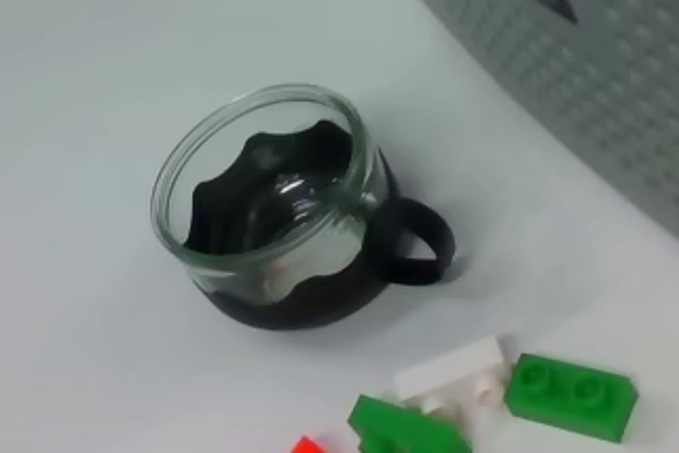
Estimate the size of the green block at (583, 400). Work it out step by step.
Real size ≈ 3.2 cm
Edges: (511, 382), (632, 413)
Apparent size = √((632 − 511)² + (413 − 382)²) = 125 px
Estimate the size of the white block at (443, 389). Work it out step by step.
Real size ≈ 3.1 cm
Edges: (406, 404), (509, 365)
Apparent size = √((509 − 406)² + (404 − 365)²) = 110 px
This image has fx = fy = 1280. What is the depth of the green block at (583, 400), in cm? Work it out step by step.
Distance = focal length × real size ÷ apparent size = 1280 × 3.2 ÷ 125 = 32.8 cm
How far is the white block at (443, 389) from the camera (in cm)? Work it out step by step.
Distance = focal length × real size ÷ apparent size = 1280 × 3.1 ÷ 110 = 36.1 cm
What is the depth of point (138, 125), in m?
0.53
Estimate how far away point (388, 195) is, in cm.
39.7
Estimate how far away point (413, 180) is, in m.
0.44
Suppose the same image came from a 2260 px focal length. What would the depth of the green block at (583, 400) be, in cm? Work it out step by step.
Distance = focal length × real size ÷ apparent size = 2260 × 3.2 ÷ 125 = 57.9 cm
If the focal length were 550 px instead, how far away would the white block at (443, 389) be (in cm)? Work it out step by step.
Distance = focal length × real size ÷ apparent size = 550 × 3.1 ÷ 110 = 15.5 cm
